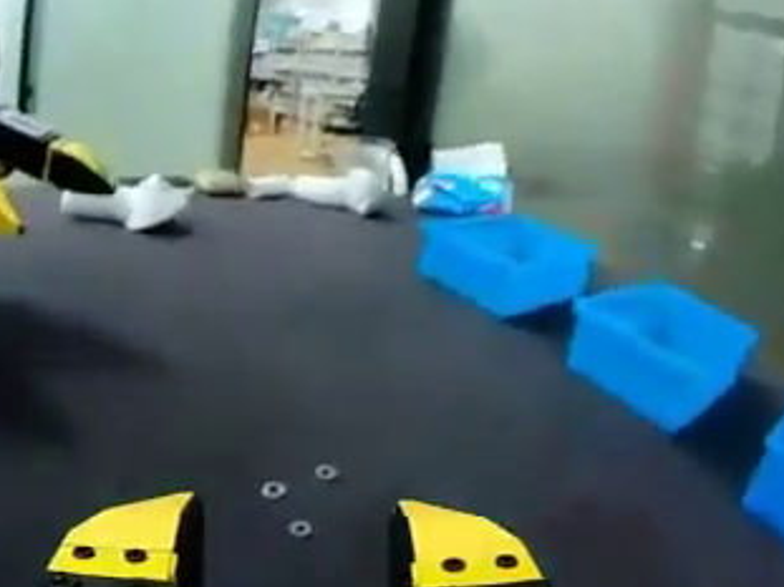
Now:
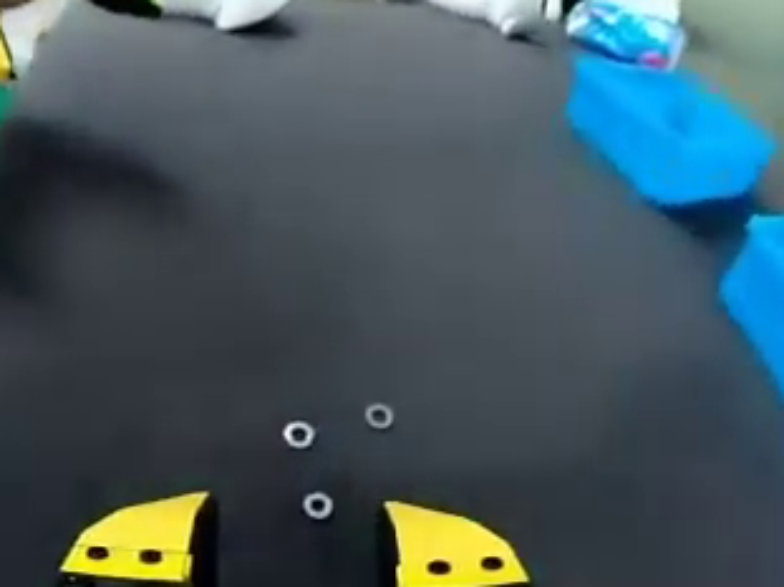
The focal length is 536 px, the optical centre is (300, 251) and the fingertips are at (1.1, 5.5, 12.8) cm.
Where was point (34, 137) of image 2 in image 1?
[10, 310]
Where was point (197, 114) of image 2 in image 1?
[133, 294]
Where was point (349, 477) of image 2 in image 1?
[316, 515]
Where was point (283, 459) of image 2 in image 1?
[263, 507]
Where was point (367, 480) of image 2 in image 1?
[329, 513]
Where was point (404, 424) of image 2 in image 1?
[349, 475]
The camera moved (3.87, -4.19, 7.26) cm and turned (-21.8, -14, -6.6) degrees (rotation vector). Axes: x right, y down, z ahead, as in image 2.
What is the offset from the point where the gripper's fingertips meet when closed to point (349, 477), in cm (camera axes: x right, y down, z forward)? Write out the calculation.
Same point in image 1: (316, 515)
Lens distortion: large, but it has little effect on this depth
Corrected for the turn = (316, 515) rotated by (21.8, 14, 6.6) degrees = (426, 304)
Parallax in y = 304 − 477 = -173 px
Pixels from centre = 304 − 251 = 53 px
Depth = (focal length × move down − pixels from centre × move ahead) ÷ parallax = (536 × (-4.19) − 53 × 7.26) ÷ (-173) = (-2245.84 − 384.78) ÷ (-173) = -2630.62 ÷ (-173) = 15.2 cm
Right of the camera ≈ 1.5 cm
Down from the camera ≈ 6.9 cm
From the fingertips = (right, down, depth) − fingertips = (1.5, 6.9, 15.2) − (1.1, 5.5, 12.8) = (0.4, 1.4, 2.4) cm
Would the fingertips close on that exact spot? no
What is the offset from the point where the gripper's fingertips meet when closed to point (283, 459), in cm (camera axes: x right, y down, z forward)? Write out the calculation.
Same point in image 1: (263, 507)
Lens distortion: too large to triangulate
Depth by eye ≈ 16.3 cm
Right of the camera ≈ -0.5 cm
Down from the camera ≈ 6.7 cm
From the fingertips = (right, down, depth) − fingertips = (-0.5, 6.7, 16.3) − (1.1, 5.5, 12.8) = (-1.6, 1.2, 3.5) cm
Would the fingertips close on that exact spot? no
